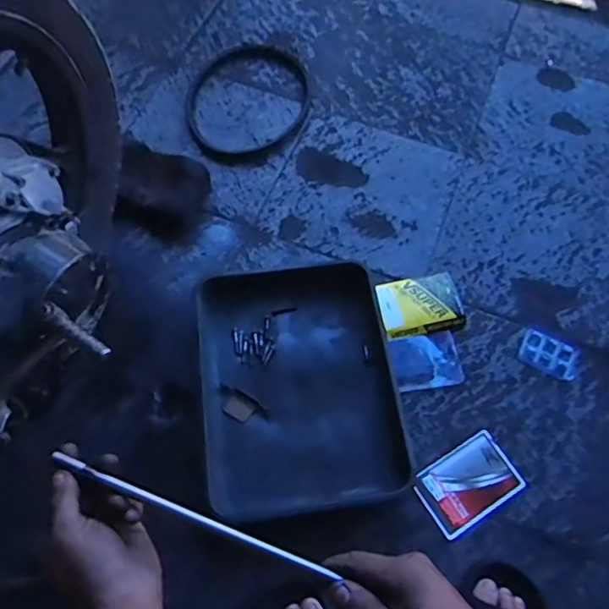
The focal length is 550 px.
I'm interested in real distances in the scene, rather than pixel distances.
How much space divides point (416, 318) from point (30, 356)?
1.766 feet

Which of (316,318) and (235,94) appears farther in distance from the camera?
(235,94)

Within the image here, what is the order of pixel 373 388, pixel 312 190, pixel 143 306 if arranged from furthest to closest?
pixel 312 190 → pixel 143 306 → pixel 373 388

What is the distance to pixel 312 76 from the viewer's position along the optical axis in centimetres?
104.4

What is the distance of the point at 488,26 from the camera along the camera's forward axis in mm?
1141

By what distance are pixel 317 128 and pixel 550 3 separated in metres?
0.657

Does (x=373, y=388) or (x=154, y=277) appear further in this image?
(x=154, y=277)

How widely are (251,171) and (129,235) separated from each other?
23.7cm

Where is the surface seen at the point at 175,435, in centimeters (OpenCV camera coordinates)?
(-17.8, 18.0, 75.3)

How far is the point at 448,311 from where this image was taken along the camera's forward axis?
0.820m

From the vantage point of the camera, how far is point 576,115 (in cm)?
102.9

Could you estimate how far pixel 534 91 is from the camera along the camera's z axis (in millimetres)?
1045

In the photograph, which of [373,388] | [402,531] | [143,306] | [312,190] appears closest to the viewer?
[402,531]

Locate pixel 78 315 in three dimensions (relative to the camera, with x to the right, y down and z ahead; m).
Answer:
(-0.206, 0.010, 0.497)

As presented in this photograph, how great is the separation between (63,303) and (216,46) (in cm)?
78.8

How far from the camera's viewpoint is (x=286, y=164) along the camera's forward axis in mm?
961

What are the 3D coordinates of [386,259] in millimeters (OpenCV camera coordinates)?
(134, -73, 884)

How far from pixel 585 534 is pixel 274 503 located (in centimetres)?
41.0

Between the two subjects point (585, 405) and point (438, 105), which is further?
point (438, 105)

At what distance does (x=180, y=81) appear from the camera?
3.409 ft

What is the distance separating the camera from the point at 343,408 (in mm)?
767

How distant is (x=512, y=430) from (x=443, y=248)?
0.306 meters

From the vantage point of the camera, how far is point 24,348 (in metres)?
0.460
